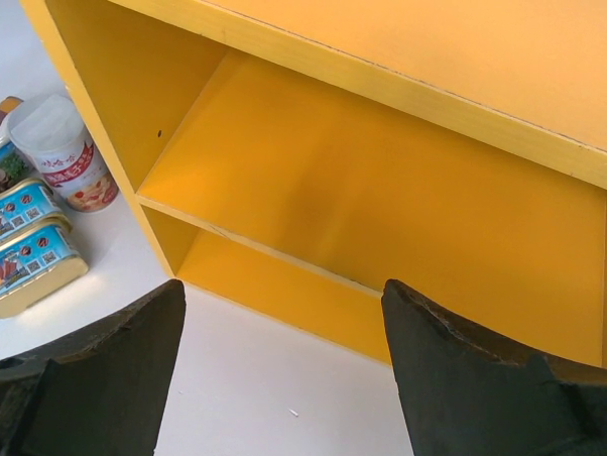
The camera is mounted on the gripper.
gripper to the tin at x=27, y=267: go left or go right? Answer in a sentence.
For the tin at x=27, y=267, it's left.

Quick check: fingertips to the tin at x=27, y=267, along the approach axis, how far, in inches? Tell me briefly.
Approx. 5.3 inches.

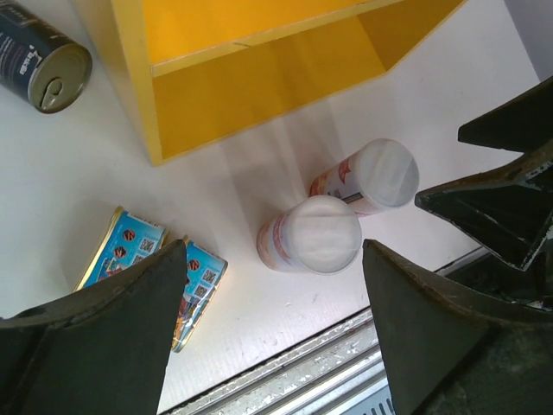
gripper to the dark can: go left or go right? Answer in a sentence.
For the dark can, it's left.

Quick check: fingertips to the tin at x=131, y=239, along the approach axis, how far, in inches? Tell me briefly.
Approx. 3.5 inches.

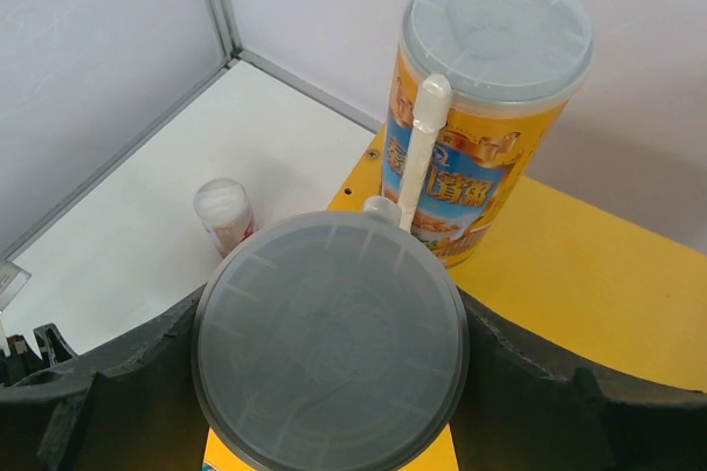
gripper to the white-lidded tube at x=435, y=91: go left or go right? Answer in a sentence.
For the white-lidded tube at x=435, y=91, it's right.

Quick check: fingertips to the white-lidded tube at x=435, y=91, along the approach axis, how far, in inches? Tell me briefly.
Approx. 1.8 inches.

